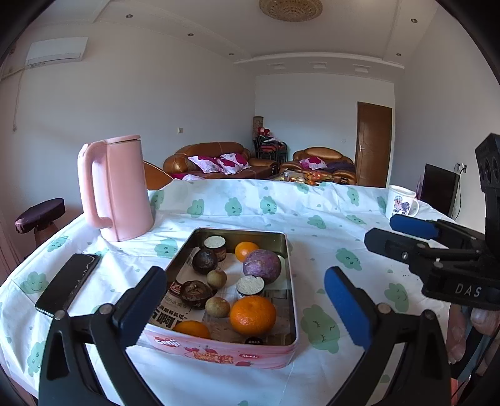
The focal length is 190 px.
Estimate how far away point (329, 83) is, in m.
3.386
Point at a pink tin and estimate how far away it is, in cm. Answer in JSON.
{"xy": [218, 350], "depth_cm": 12.7}
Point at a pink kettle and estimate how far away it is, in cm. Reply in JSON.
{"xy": [115, 187], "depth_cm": 31.1}
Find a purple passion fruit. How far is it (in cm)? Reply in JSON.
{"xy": [262, 265], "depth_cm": 22.7}
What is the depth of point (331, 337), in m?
0.162
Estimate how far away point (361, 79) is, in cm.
296.1
